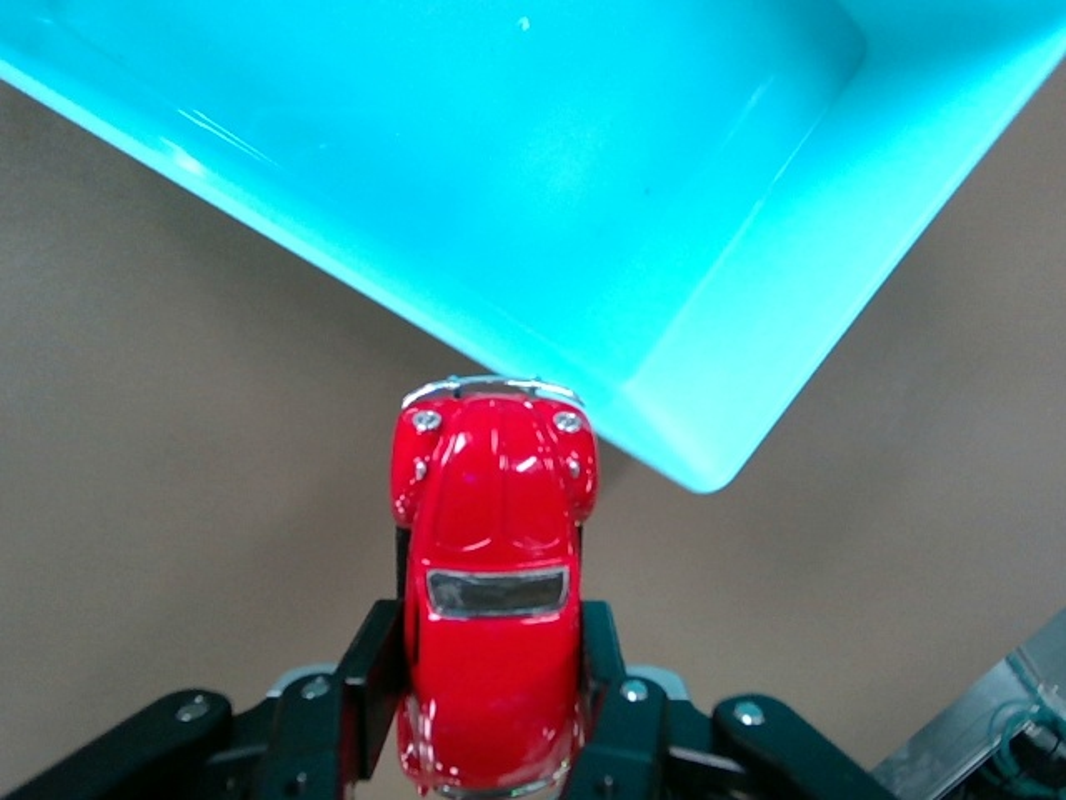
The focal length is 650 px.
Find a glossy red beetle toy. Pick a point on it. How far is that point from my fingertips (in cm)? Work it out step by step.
Where the fingertips would meet: pixel (494, 637), depth ≈ 16.4 cm
Glossy red beetle toy: pixel (493, 454), depth ≈ 13.1 cm
Forward = object depth − fingertip depth = 13.1 − 16.4 = -3.3 cm
Right of the fingertips ≈ 0.2 cm
Down from the fingertips ≈ -4.9 cm
Distance = √(forward² + right² + down²) = √((-3.3)² + 0.2² + (-4.9)²) = 5.9 cm
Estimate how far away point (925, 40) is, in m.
0.254
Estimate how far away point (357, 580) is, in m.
0.340
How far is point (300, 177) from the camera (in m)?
0.254
